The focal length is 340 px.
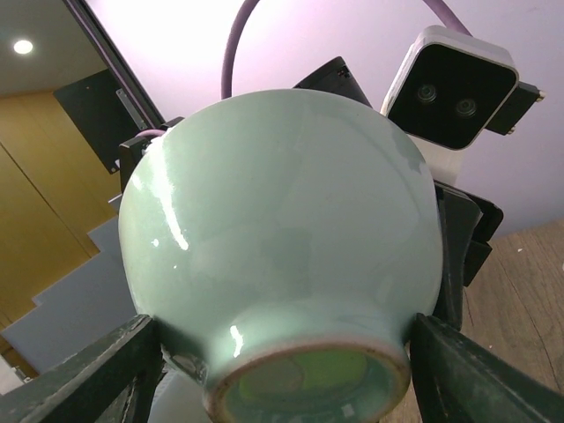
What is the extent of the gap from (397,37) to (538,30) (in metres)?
0.19

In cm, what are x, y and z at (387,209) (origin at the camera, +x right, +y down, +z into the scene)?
(2.8, -0.1, 9.1)

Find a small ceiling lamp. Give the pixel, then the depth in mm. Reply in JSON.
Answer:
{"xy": [24, 45], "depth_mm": 2740}

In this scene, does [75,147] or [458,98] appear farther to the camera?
[75,147]

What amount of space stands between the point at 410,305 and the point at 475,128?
10.2cm

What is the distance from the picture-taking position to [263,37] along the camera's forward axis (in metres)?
0.61

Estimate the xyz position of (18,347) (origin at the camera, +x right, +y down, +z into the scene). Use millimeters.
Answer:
(-1863, 968, 2418)

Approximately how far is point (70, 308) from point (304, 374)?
316.4 cm

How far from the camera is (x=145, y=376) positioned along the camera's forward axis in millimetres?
85

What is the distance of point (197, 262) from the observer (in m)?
0.09

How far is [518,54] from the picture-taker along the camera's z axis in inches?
20.12

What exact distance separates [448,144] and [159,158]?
132mm

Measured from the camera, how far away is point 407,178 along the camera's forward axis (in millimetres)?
99

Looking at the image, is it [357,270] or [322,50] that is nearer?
[357,270]

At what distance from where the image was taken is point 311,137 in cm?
9.1

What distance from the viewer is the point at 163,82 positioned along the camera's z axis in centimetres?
72.8

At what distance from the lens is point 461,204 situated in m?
0.16

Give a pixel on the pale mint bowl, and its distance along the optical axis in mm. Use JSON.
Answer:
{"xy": [282, 220], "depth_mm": 83}

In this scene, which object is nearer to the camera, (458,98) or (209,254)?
(209,254)
